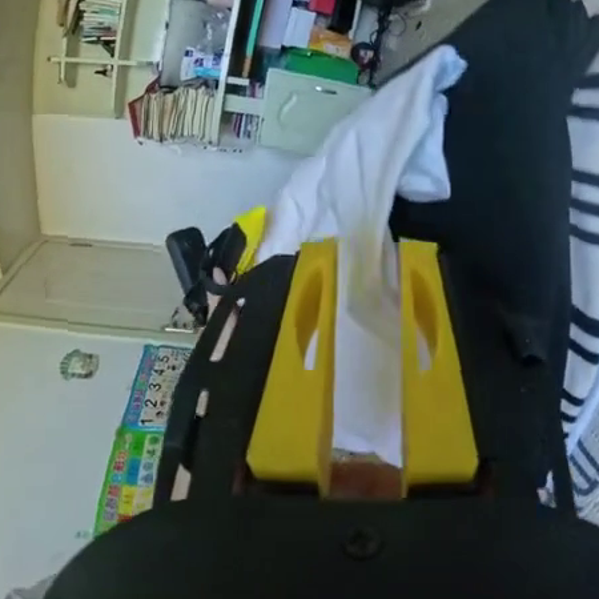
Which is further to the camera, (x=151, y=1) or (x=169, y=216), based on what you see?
(x=169, y=216)

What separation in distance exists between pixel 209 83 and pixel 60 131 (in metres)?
1.223

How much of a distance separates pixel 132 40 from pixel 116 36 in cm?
11.3

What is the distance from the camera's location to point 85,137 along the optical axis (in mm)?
2156

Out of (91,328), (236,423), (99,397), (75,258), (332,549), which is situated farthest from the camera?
(75,258)

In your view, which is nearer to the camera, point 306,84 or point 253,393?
point 253,393

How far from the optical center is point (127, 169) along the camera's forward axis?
7.488ft

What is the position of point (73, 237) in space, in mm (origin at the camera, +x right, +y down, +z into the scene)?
(-1713, -413, 2563)

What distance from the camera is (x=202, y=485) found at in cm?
6.4

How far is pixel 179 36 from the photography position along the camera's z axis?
5.807 ft

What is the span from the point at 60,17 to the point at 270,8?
1370 millimetres

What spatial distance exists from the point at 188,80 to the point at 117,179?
2.891 feet

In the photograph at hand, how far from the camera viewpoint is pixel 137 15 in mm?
1745

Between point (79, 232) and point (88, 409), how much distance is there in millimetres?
1598

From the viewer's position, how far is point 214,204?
241.2cm

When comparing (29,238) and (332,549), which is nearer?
(332,549)

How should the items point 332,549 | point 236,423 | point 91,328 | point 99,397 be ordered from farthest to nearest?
point 91,328 → point 99,397 → point 236,423 → point 332,549

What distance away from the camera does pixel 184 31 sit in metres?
1.752

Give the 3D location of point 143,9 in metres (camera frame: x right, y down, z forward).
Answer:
(-1.010, -1.656, 1.729)

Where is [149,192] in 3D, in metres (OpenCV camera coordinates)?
(-1.021, -0.687, 2.374)

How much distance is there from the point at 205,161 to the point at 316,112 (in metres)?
0.845

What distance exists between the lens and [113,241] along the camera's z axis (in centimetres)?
258.0

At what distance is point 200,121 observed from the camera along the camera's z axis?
5.815 ft
